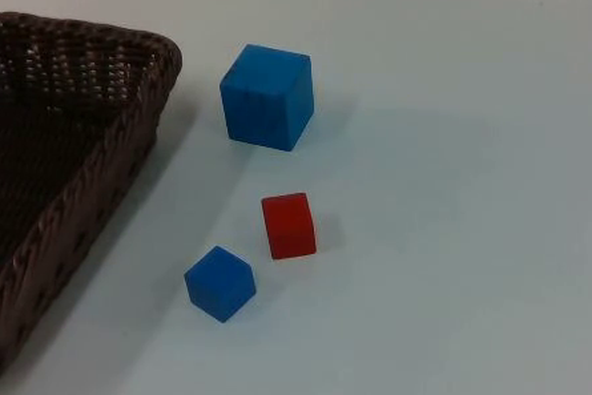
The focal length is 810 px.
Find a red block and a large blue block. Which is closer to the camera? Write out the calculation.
Red block: pixel (288, 224), depth ≈ 50.5 cm
Large blue block: pixel (269, 97), depth ≈ 55.9 cm
Comparison: 50.5 < 55.9
Closer: red block
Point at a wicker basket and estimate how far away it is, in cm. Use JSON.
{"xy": [20, 176], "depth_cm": 57.6}
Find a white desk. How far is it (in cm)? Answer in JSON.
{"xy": [568, 202], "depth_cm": 54.7}
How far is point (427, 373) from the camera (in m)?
0.46
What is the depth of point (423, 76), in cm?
64.6
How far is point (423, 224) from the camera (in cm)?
54.0
